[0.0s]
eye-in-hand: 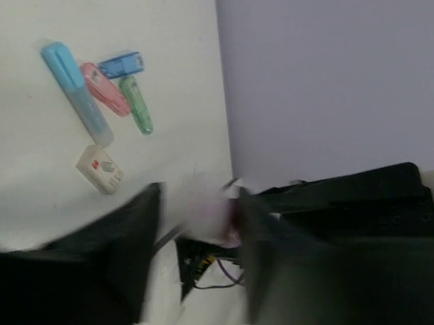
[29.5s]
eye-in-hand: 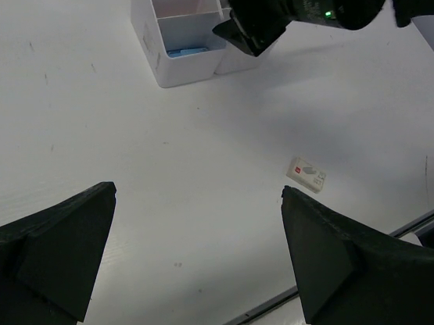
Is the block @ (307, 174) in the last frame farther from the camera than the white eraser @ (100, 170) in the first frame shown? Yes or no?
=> Yes
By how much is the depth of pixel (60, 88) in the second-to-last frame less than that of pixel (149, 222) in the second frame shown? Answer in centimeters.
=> 8.3 cm
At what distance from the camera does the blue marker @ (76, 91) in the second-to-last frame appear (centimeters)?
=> 30.0 cm
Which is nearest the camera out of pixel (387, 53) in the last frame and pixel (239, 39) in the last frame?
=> Pixel (239, 39) in the last frame
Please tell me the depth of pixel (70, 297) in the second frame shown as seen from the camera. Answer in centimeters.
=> 10.3 cm
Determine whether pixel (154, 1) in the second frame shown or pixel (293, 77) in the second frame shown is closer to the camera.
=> Pixel (154, 1) in the second frame shown
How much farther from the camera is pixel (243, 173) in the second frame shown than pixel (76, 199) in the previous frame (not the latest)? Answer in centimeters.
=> 13.1 cm
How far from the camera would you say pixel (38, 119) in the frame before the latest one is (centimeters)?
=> 27.1 cm
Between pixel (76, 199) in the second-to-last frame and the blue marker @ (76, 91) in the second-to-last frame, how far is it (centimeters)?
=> 10.9 cm
